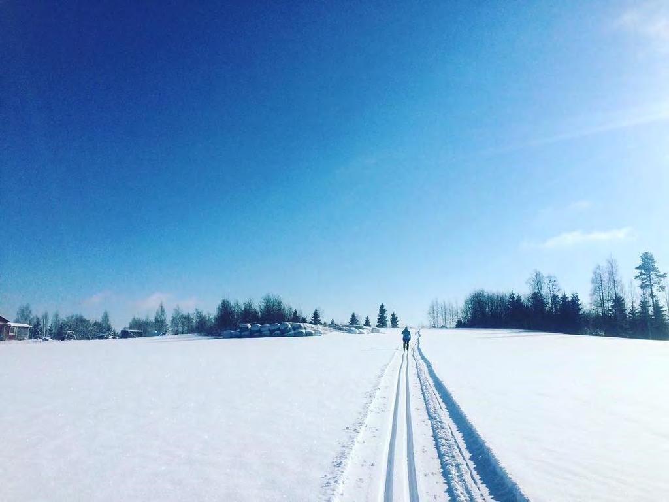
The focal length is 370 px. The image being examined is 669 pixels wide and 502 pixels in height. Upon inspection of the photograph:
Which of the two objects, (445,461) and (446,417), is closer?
(445,461)

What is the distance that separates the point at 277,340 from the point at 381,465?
115 ft

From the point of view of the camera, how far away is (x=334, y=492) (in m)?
4.40

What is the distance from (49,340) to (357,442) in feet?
265

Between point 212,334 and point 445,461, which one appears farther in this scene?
point 212,334

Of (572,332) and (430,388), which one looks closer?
(430,388)

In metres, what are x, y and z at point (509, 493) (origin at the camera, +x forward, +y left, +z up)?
(4.44, -2.12, -2.93)

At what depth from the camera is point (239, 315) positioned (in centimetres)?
7662

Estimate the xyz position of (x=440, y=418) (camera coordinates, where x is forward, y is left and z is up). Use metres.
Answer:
(7.56, -2.18, -3.44)

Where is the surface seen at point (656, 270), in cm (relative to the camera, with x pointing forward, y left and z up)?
(5512, -4829, -289)

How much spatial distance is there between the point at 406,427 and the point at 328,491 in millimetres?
2867

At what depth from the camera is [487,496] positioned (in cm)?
443

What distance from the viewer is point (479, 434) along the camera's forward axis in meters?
6.37

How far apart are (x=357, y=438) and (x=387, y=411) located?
1948 mm

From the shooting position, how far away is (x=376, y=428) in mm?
6844

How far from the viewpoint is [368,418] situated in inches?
299

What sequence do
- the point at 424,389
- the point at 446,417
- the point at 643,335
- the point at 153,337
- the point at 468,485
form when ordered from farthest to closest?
the point at 153,337 → the point at 643,335 → the point at 424,389 → the point at 446,417 → the point at 468,485

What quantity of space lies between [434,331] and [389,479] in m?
65.3

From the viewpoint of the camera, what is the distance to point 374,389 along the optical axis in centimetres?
1071

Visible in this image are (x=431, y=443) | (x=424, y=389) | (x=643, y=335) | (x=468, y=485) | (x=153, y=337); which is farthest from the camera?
(x=153, y=337)

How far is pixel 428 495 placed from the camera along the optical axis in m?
4.36

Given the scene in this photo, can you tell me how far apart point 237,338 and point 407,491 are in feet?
140

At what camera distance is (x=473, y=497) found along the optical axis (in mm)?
4414
